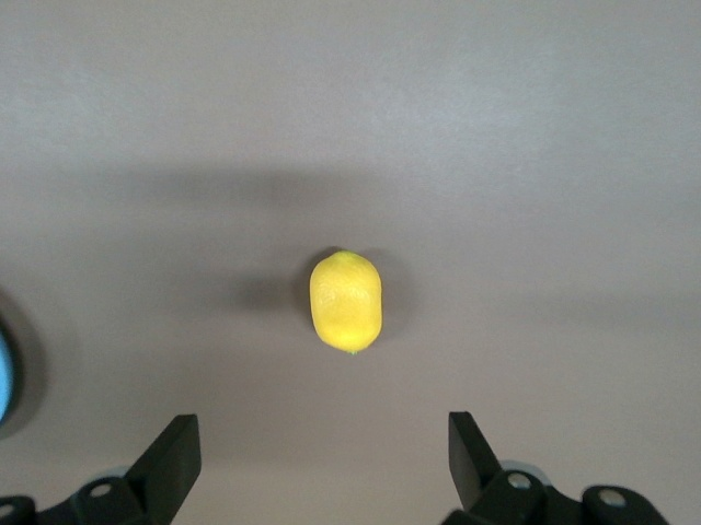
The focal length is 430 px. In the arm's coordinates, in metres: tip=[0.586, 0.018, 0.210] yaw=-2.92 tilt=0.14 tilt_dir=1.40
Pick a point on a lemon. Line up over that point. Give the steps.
Lemon: pixel (344, 283)
Going straight down, the gripper lands at: (348, 291)
Offset right in the picture: about -0.003 m
Offset up in the picture: about 0.005 m
Picture right, in the arm's axes = (cos(yaw), sin(yaw)) = (cos(-2.92), sin(-2.92)) = (-0.976, -0.220)
Picture up, in the arm's axes = (-sin(yaw), cos(yaw)) = (0.220, -0.976)
Move = offset right * picture right + offset up * picture up = -0.003 * (-0.976, -0.220) + 0.005 * (0.220, -0.976) = (0.004, -0.004) m
Goal = tip + move = (0.586, 0.018) + (0.004, -0.004) = (0.590, 0.014) m
Length of the move = sqrt(0.004^2 + (-0.004)^2) = 0.006 m
Lined up before moving (within 0.02 m)? 0.006 < 0.02, so yes
